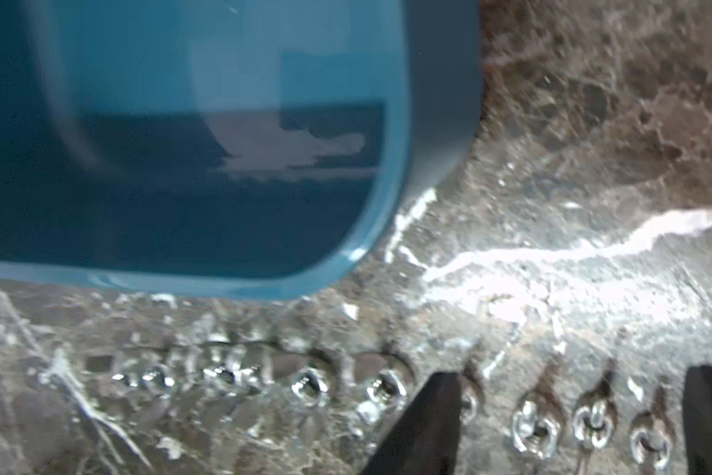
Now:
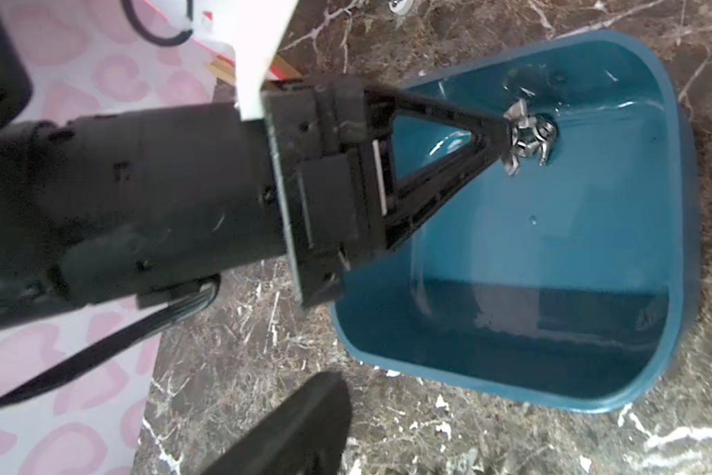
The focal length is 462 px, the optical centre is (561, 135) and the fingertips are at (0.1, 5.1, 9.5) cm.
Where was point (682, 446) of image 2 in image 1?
[465, 275]
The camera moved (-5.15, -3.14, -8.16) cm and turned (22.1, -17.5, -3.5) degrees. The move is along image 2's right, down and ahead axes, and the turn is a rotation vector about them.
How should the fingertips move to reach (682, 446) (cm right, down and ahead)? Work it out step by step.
Match in image 1: (465, 275)
Lens distortion: small
Corrected for the turn = (465, 275) rotated by (-22.1, 17.5, 3.5) degrees = (588, 500)
Shift in x = 588 - 682 = -94 px
Pixels from centre = 588 - 561 = 27 px
Depth = (focal length · move right - pixels from centre · move ahead) / shift = (462 · (-5.15) - 27 · (-8.16)) / (-94) = (-2379.3 - (-220.32)) / (-94) = -2158.98 / (-94) = 23.0 cm
Right of the camera ≈ 6.0 cm
Down from the camera ≈ 14.4 cm
From the fingertips = (right, down, depth) - fingertips = (6.0, 14.4, 23.0) - (0.1, 5.1, 9.5) = (5.9, 9.3, 13.5) cm
Between the fingers? no
